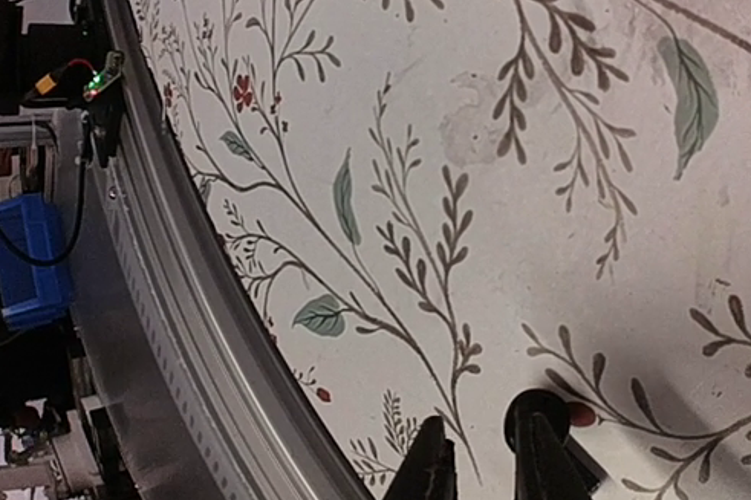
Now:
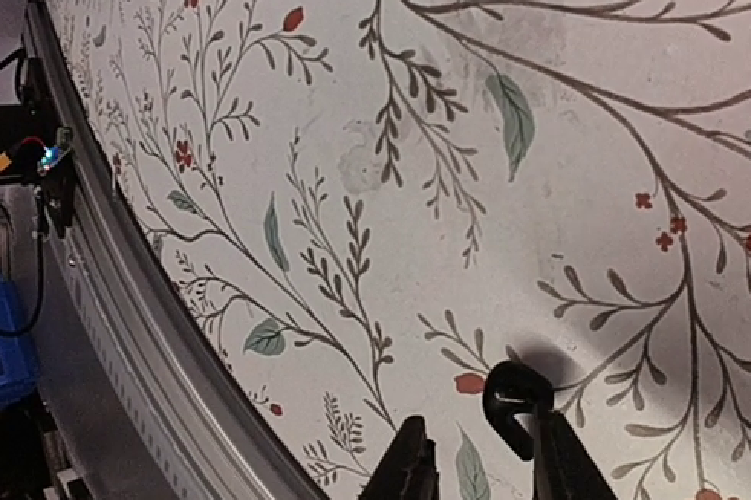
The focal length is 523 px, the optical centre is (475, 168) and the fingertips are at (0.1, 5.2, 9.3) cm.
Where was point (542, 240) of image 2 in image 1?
[705, 259]
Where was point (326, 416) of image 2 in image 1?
[383, 415]
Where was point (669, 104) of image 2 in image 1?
out of view
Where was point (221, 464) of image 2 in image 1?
[252, 434]
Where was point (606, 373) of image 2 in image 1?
[750, 428]
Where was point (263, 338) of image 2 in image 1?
[318, 315]
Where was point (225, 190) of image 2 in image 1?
[289, 138]
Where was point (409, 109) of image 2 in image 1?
[546, 66]
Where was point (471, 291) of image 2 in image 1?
[600, 307]
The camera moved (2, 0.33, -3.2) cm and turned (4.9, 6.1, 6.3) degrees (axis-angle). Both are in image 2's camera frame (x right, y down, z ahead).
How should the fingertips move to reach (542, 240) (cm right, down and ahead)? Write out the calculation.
In image 1: (705, 259)
Lens distortion: too large to triangulate
Depth ≈ 12.7 cm
Right of the camera = (x - centre x) * depth / focal length = (542 - 475) * 12.7 / 523 = 1.6 cm
Down from the camera = (y - centre y) * depth / focal length = (240 - 168) * 12.7 / 523 = 1.7 cm
Offset = (right, down, depth) - fingertips = (1.6, 1.7, 12.7) - (0.1, 5.2, 9.3) = (1.5, -3.5, 3.4) cm
Between the fingers? no
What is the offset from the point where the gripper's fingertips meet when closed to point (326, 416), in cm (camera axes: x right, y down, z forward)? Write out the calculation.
In image 1: (383, 415)
Lens distortion: too large to triangulate
Depth ≈ 17.5 cm
Right of the camera ≈ -5.6 cm
Down from the camera ≈ 9.3 cm
Offset = (right, down, depth) - fingertips = (-5.6, 9.3, 17.5) - (0.1, 5.2, 9.3) = (-5.7, 4.1, 8.2) cm
Between the fingers? no
